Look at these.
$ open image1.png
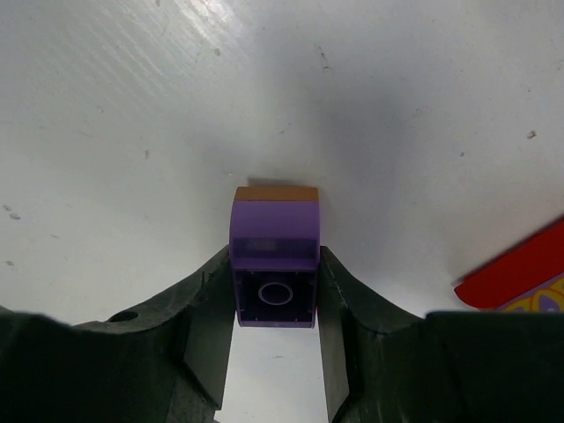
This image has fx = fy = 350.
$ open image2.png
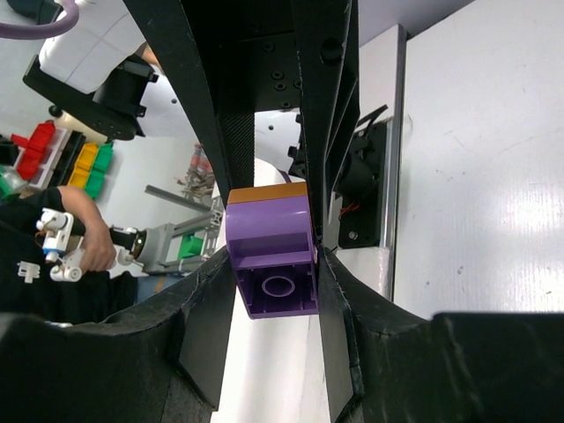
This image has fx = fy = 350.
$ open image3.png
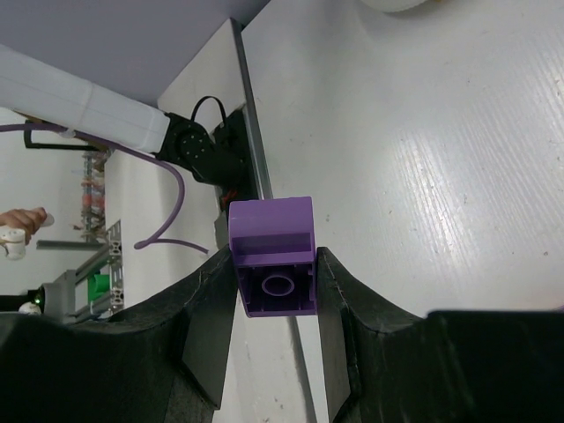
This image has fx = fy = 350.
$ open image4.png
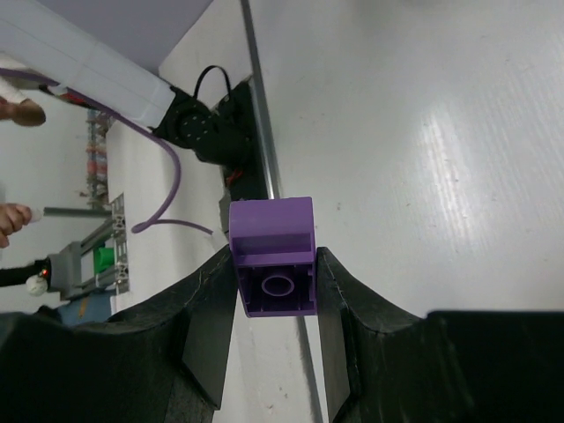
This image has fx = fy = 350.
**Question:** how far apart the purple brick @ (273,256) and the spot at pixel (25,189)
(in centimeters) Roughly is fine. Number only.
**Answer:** 235

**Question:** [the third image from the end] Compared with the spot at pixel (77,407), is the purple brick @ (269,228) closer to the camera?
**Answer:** Nope.

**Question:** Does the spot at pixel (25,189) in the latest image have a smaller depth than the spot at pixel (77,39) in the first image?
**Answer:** Nope.

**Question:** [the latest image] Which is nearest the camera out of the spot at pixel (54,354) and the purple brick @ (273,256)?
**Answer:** spot at pixel (54,354)

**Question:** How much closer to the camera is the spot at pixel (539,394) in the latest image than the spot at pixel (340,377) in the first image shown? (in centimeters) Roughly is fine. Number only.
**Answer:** 4

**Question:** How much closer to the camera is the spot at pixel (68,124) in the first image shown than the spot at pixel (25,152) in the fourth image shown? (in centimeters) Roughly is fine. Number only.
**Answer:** 188

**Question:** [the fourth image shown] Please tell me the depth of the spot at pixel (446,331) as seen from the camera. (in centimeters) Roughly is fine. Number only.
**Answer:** 3

